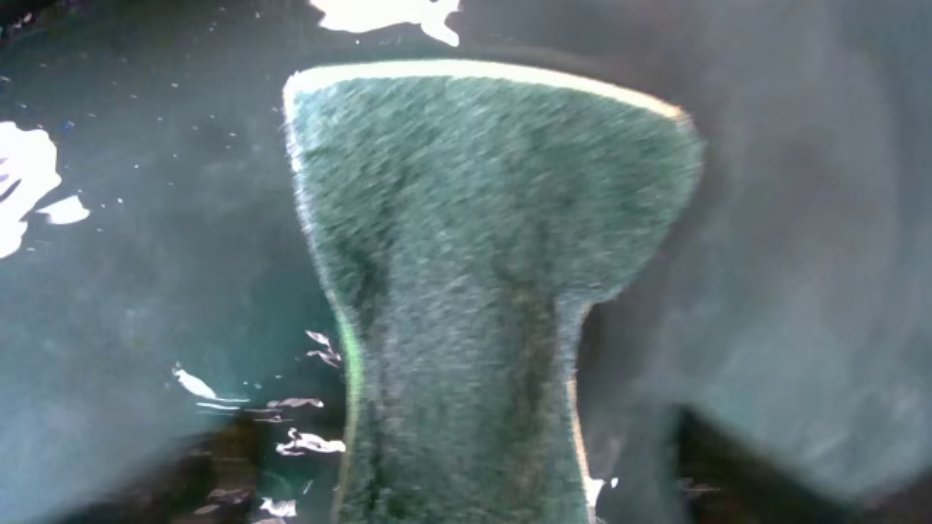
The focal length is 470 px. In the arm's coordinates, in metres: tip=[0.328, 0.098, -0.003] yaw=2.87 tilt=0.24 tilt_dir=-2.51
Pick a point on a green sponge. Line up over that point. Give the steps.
Green sponge: at (497, 176)
Spot straight below the gripper: (462, 430)
Gap right in the image ≈ 0.005 m
Gap up in the image ≈ 0.051 m
Image right, in the arm's axes = (cos(yaw), sin(yaw)) = (cos(2.87), sin(2.87)) = (-0.963, 0.268)
Image up, in the arm's axes = (-sin(yaw), cos(yaw)) = (-0.268, -0.963)
Move = gap right × image right + gap up × image up = 0.005 × (-0.963, 0.268) + 0.051 × (-0.268, -0.963) = (-0.018, -0.048) m
Target = tip + move = (0.328, 0.098) + (-0.018, -0.048) = (0.310, 0.050) m
Distance to move = √((-0.018)² + (-0.048)²) = 0.051 m
Already lined up (within 0.02 m)? 0.051 ≥ 0.02, so no
